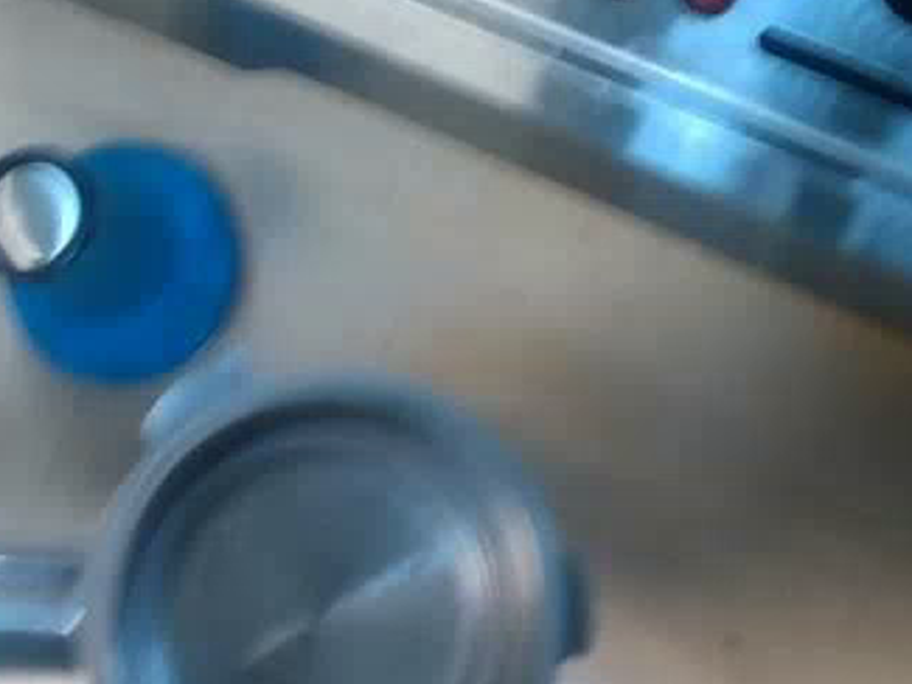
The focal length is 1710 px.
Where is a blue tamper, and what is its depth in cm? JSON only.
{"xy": [110, 242], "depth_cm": 31.6}
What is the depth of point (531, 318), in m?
0.358
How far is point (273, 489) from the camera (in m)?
0.241
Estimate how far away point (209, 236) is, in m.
0.352
